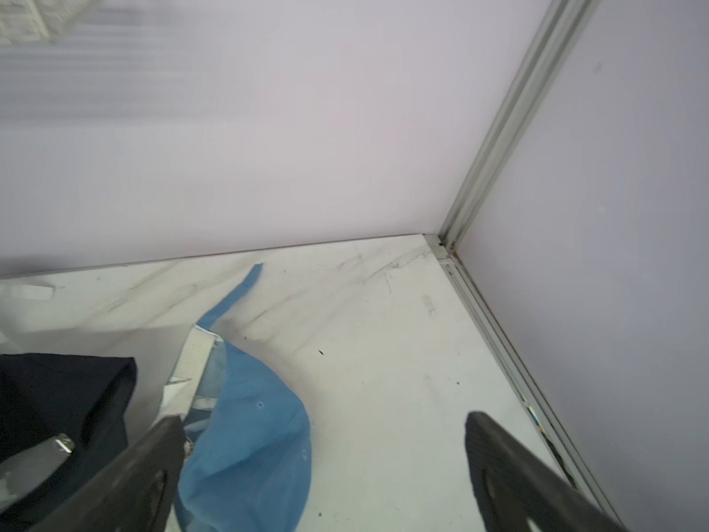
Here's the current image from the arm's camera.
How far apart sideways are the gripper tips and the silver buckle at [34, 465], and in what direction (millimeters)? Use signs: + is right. -261
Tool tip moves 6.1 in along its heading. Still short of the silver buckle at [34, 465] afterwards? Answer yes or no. No.
